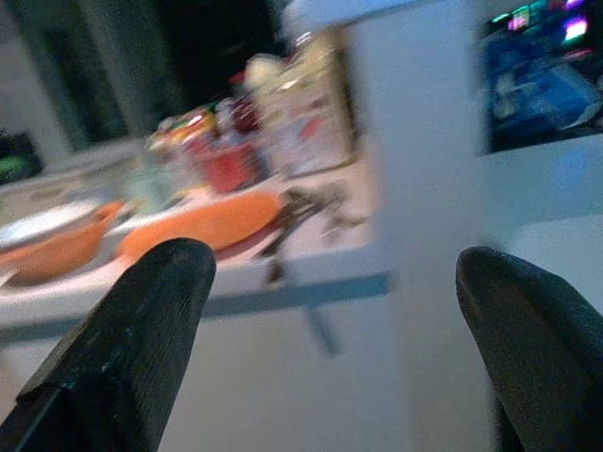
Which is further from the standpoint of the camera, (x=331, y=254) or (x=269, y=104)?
(x=269, y=104)

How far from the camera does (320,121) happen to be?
667 mm

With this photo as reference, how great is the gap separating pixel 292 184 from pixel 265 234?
0.774 feet

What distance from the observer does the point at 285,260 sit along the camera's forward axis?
41.3 cm

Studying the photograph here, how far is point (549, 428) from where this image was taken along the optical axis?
0.07 m

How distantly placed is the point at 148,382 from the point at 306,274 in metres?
0.35

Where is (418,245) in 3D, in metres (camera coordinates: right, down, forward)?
(0.110, 0.019, 0.374)

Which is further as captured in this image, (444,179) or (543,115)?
(543,115)

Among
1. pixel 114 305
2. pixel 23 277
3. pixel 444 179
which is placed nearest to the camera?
pixel 114 305

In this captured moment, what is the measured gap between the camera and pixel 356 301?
0.42 metres

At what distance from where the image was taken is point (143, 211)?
0.77 m

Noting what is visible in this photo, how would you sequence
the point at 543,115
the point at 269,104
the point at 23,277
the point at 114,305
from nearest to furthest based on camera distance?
the point at 114,305 → the point at 23,277 → the point at 269,104 → the point at 543,115

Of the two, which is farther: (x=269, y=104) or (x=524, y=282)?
(x=269, y=104)

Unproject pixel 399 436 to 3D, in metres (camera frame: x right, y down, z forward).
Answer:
(0.121, 0.270, 0.489)

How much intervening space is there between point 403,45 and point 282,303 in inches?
11.12

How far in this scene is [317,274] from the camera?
0.41 m

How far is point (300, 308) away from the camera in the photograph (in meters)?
0.43

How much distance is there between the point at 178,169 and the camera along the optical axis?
851mm

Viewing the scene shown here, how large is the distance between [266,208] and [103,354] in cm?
51.5

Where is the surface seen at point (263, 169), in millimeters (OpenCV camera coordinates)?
(-83, -110, 757)

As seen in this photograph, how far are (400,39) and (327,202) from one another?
10.79 inches

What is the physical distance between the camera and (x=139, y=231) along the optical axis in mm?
589

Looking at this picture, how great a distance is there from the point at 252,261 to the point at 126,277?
1.171 feet
